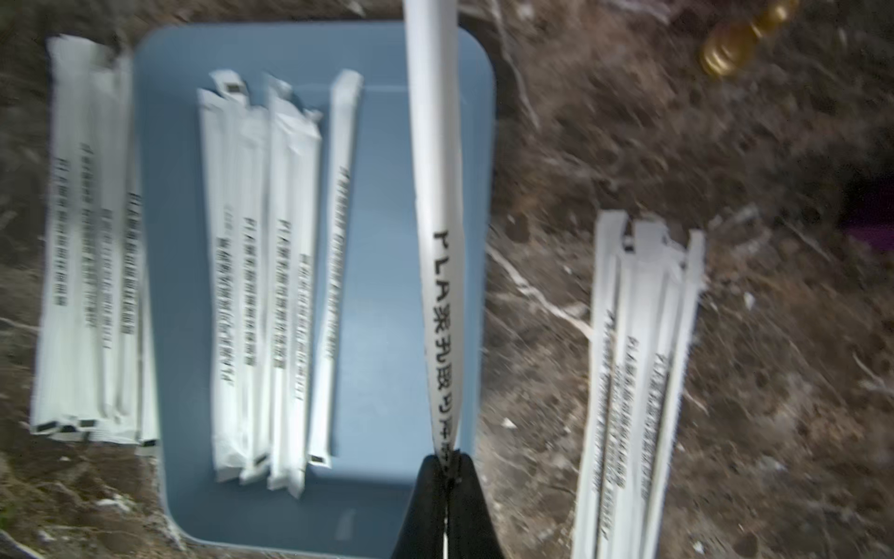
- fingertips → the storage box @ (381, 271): 129 millimeters
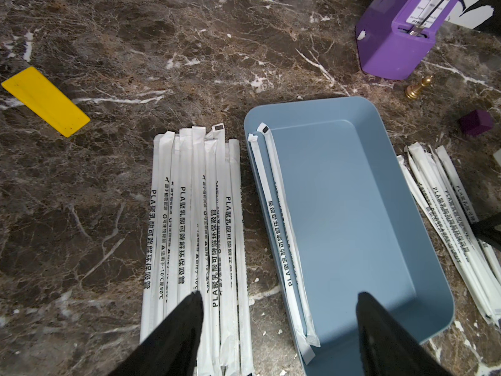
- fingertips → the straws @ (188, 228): 155 millimeters
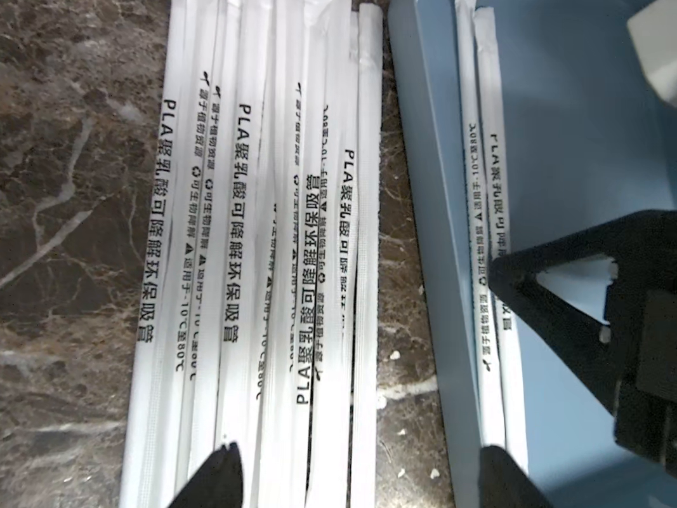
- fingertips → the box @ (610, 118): 236 millimeters
